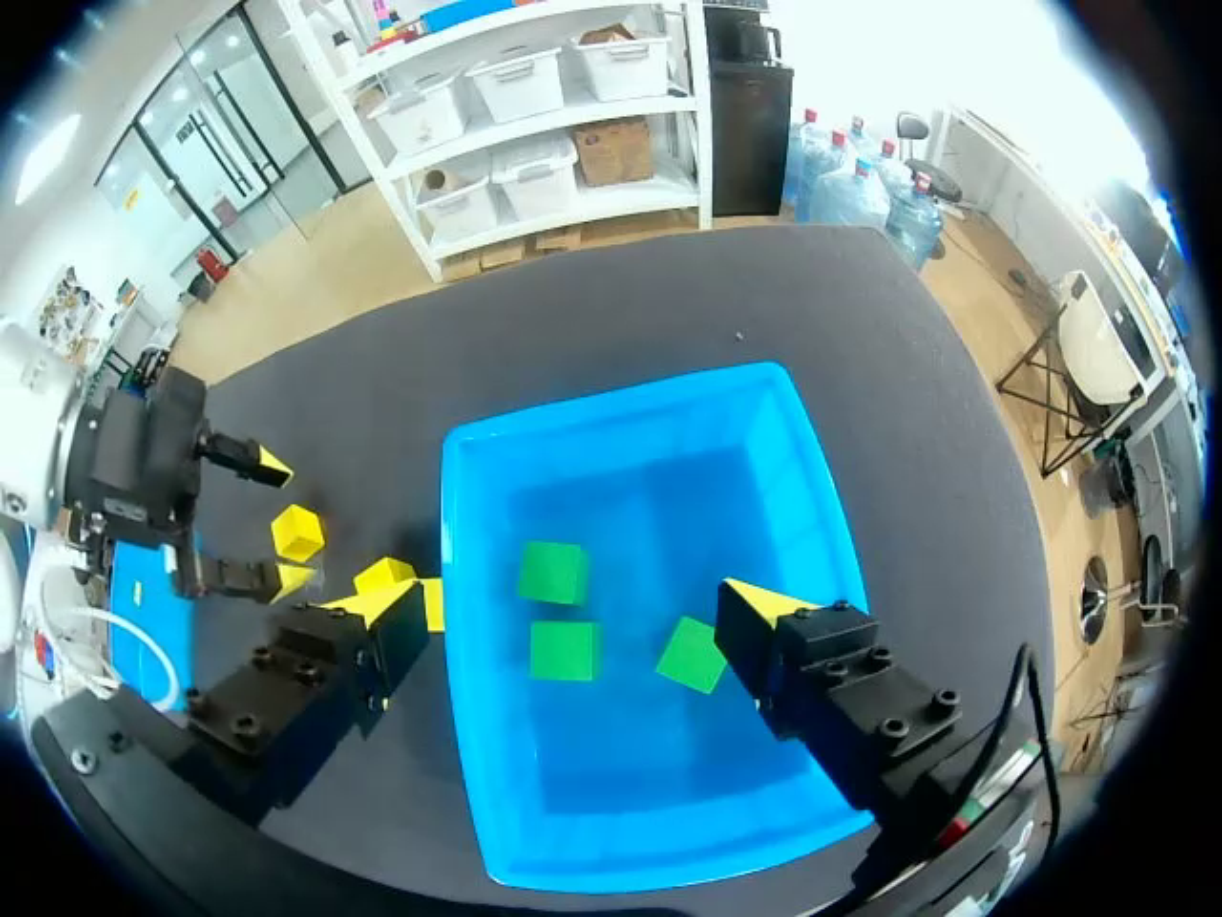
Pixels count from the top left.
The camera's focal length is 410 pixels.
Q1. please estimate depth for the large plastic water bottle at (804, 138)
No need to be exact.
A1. 39 in.

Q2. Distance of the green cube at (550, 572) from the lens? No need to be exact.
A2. 7 in.

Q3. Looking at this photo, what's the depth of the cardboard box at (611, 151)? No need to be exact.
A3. 47 in.

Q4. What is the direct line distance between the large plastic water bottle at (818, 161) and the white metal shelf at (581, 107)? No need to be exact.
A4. 33 in.

